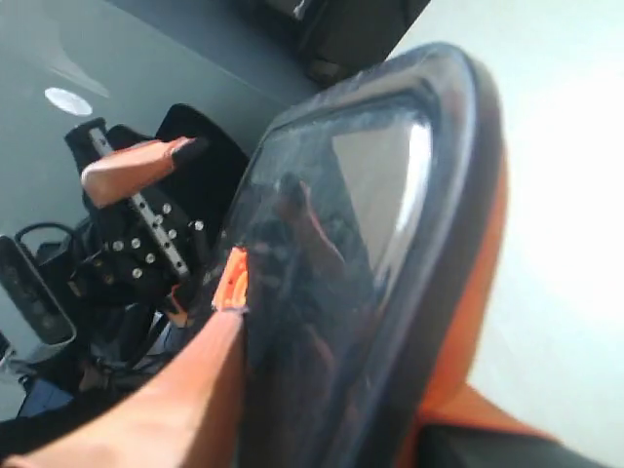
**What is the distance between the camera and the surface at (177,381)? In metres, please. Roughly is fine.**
approximately 0.08 metres

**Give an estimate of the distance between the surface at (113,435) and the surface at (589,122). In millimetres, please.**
approximately 428 millimetres

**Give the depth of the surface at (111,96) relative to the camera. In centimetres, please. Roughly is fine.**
approximately 114 centimetres

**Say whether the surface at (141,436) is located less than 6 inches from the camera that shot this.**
yes

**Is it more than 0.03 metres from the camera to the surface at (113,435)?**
yes

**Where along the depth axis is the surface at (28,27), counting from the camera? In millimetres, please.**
approximately 1050 millimetres

